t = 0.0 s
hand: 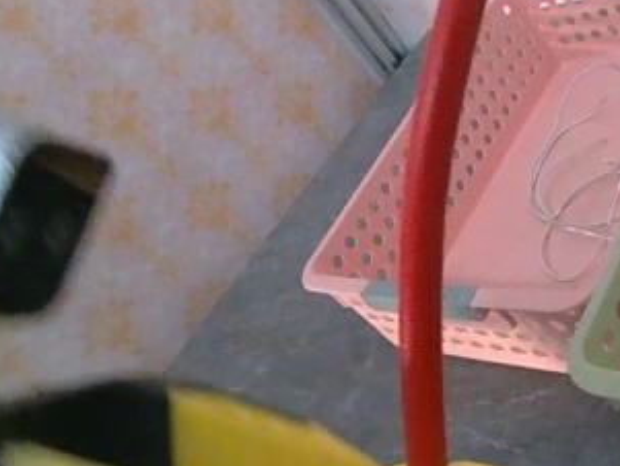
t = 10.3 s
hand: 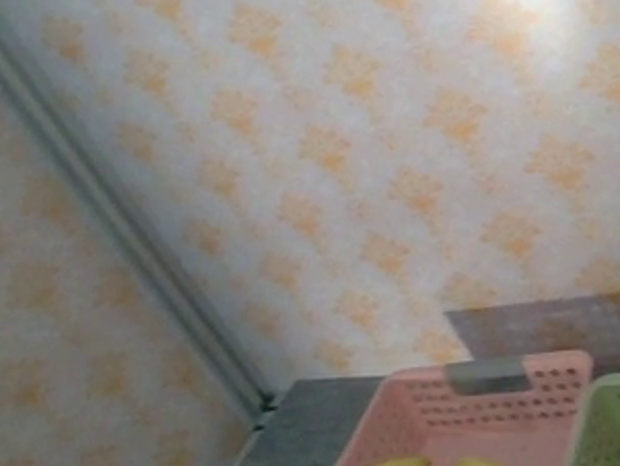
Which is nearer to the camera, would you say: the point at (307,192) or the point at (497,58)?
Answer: The point at (497,58).
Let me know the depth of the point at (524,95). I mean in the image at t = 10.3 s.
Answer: 24.0 in.
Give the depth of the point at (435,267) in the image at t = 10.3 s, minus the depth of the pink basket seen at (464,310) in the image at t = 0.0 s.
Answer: 16.0 in.
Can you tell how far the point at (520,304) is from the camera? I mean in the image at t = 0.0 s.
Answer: 13.2 in.
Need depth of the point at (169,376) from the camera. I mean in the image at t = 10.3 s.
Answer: 38.1 in.
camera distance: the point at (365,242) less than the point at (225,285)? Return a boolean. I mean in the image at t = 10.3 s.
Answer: True
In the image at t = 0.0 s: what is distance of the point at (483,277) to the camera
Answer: 19.5 in.
